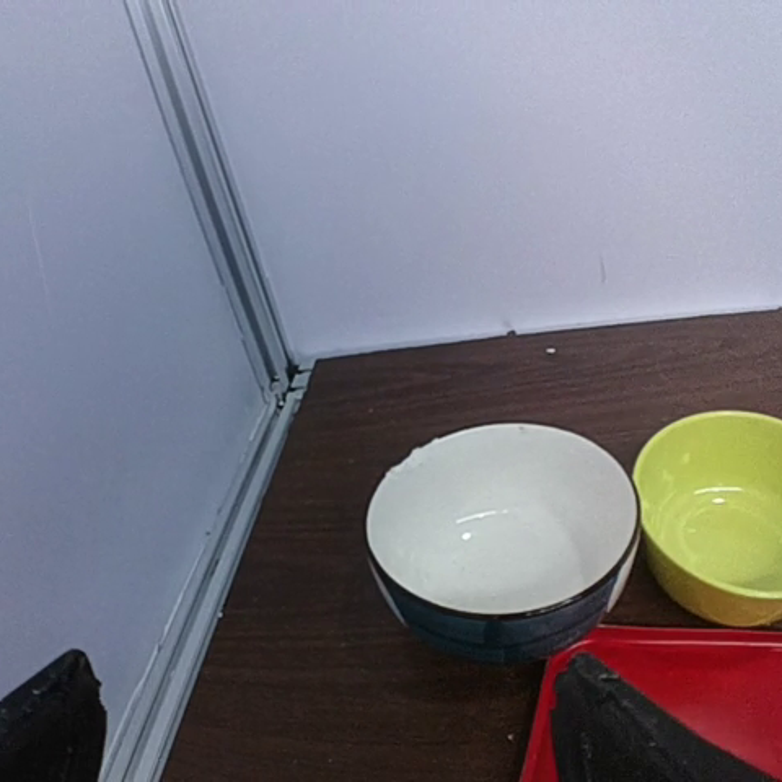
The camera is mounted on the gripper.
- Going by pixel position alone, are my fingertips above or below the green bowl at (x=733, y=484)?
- below
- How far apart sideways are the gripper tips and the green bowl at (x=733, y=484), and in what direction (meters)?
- 0.216 m right
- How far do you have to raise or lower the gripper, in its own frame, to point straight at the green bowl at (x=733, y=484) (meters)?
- 0.046 m down
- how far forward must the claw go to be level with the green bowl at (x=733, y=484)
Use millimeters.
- 134 mm
